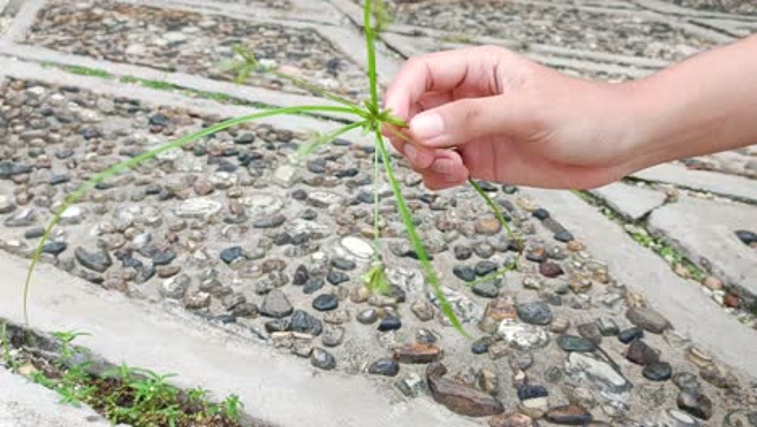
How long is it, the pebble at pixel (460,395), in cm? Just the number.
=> 5.7
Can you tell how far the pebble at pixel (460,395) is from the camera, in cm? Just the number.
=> 86.1
